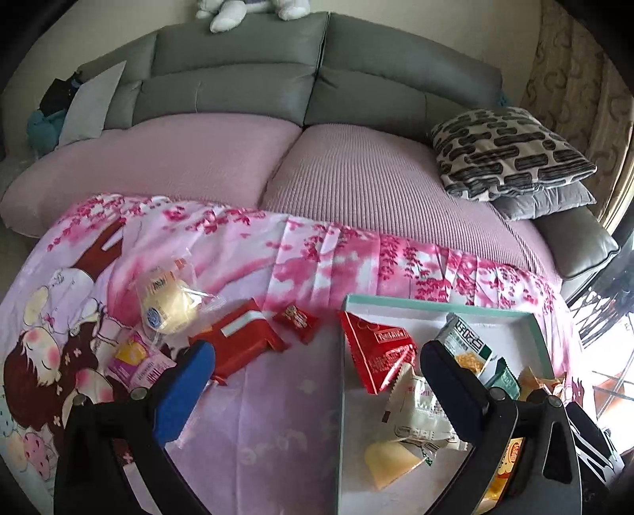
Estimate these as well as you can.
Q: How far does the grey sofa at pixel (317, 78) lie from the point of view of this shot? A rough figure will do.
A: Approximately 0.68m.
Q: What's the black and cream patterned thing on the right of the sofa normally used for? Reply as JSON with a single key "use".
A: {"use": "resting or supporting your head or back"}
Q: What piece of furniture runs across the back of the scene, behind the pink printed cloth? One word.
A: Sofa
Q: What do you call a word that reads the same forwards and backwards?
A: A palindrome
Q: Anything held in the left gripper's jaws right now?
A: No, nothing gripped
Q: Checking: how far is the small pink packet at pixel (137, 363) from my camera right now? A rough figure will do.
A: That's 0.15m.
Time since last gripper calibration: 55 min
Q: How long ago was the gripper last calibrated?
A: The gripper was last calibrated 55 minutes ago.
